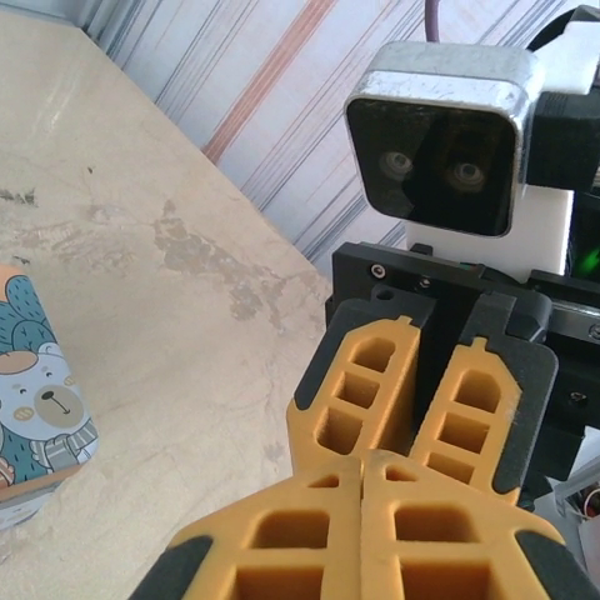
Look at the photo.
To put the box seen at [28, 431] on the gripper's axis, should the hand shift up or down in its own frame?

Down.

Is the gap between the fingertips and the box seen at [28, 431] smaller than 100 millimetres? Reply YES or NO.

NO.

